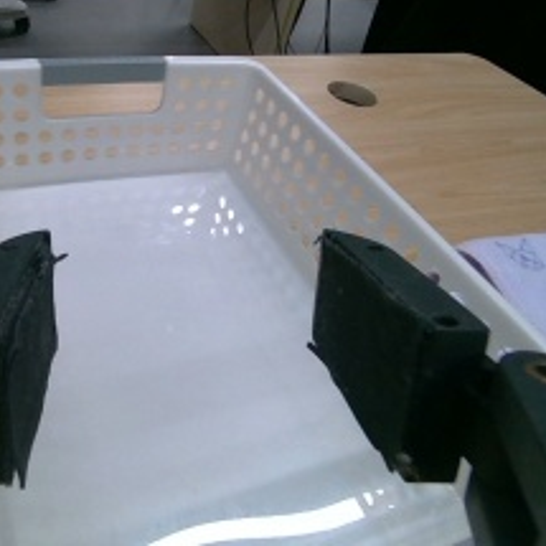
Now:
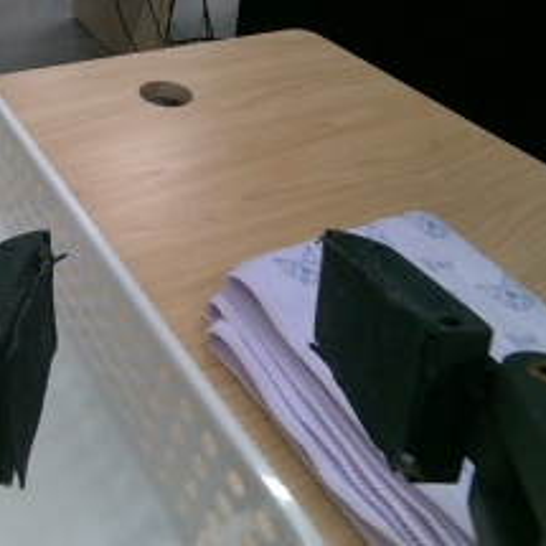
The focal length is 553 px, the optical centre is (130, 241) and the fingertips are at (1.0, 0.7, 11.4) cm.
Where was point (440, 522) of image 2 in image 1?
out of view
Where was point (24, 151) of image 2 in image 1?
[294, 111]
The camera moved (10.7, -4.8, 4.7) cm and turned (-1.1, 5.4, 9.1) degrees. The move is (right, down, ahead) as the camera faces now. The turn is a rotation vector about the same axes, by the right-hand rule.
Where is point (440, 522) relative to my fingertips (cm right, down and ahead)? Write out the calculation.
Match in image 1: out of view, so can't triangulate
Depth by eye ≈ 21.4 cm
Right of the camera ≈ 12.1 cm
Down from the camera ≈ 11.0 cm
Offset = (right, down, depth) - fingertips = (12.1, 11.0, 21.4) - (1.0, 0.7, 11.4) = (11.1, 10.3, 10.0) cm
If I closed now, would that point be between the fingertips? no
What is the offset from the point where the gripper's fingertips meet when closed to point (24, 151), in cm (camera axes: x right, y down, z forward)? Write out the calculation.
Match in image 1: (294, 111)
Lens distortion: small
Corrected for the turn = (294, 111) rotated by (1.1, -5.4, -9.1) degrees = (217, 83)
Shift in x = 217 - 24 = 193 px
Pixels from centre = 217 - 130 = 87 px
Depth = (focal length * move right - pixels from centre * move ahead) / shift = (553 * 10.7 - 87 * 4.7) / 193 = (5917.1 - 408.9) / 193 = 5508.2 / 193 = 28.5 cm
Right of the camera = (x - centre x) * depth / focal length = (24 - 130) * 28.5 / 553 = -5.5 cm
Down from the camera = (y - centre y) * depth / focal length = (151 - 241) * 28.5 / 553 = -4.6 cm
Offset = (right, down, depth) - fingertips = (-5.5, -4.6, 28.5) - (1.0, 0.7, 11.4) = (-6.5, -5.3, 17.1) cm
If I closed now, would that point be between the fingertips? no
